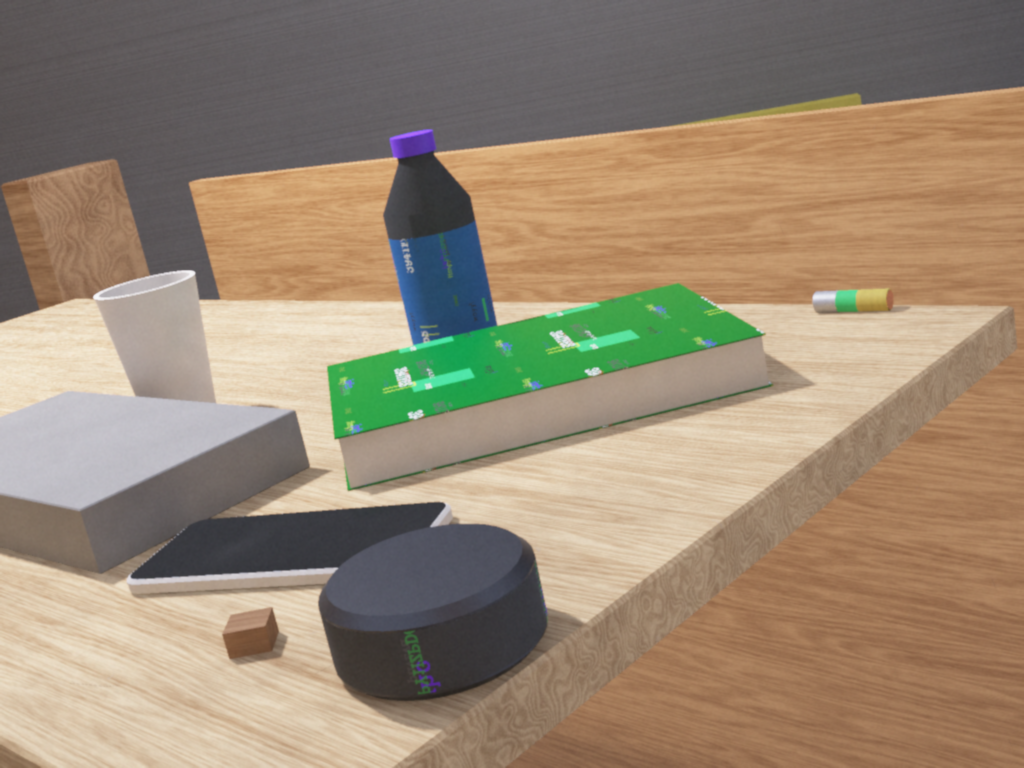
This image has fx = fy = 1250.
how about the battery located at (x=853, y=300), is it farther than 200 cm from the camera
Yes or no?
No.
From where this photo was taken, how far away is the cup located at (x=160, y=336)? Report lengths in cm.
Approx. 84.4 cm.
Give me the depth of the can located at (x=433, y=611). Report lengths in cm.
Approx. 44.3 cm.
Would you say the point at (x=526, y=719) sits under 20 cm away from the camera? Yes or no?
No.
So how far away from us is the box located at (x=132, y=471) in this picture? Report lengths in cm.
Approx. 67.4 cm.
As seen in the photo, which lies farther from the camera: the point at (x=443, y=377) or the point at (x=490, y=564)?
The point at (x=443, y=377).
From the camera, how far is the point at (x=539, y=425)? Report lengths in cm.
Approx. 69.5 cm.
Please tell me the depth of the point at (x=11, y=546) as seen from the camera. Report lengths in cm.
Approx. 69.9 cm.
